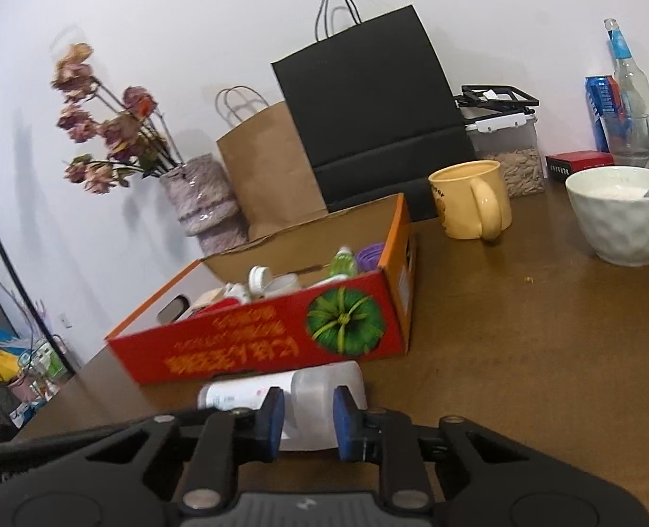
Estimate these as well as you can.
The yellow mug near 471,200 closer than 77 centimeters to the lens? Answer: yep
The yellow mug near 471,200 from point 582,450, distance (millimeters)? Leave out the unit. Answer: 301
